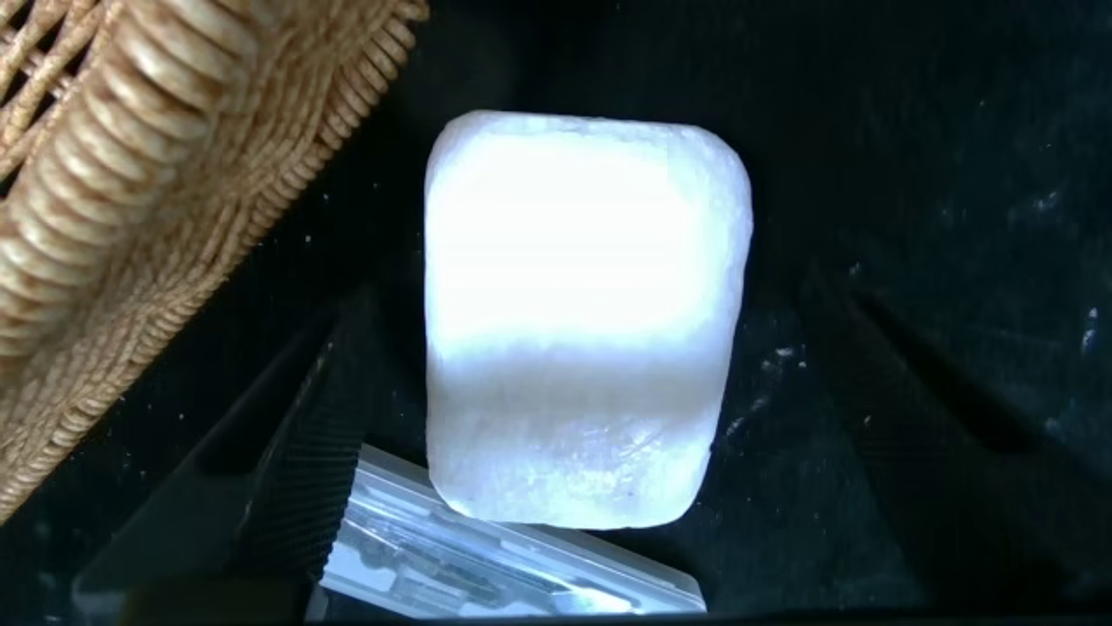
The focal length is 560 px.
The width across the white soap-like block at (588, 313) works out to 5.8 cm.
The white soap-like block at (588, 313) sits 10.2 cm from the camera.
